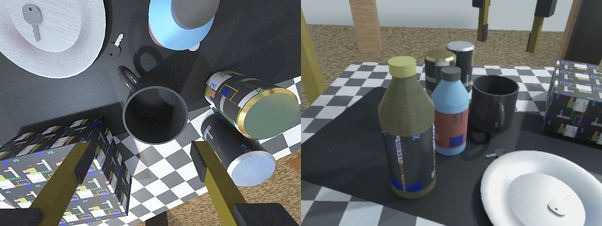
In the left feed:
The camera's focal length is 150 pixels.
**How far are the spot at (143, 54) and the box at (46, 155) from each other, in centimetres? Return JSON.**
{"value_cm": 22.2}

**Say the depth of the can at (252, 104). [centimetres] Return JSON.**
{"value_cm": 15.6}

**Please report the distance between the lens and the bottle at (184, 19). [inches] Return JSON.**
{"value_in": 3.9}

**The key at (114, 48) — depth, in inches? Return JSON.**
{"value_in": 9.3}

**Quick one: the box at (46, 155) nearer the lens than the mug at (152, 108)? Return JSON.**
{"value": true}

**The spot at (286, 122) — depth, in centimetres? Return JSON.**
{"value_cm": 16.5}

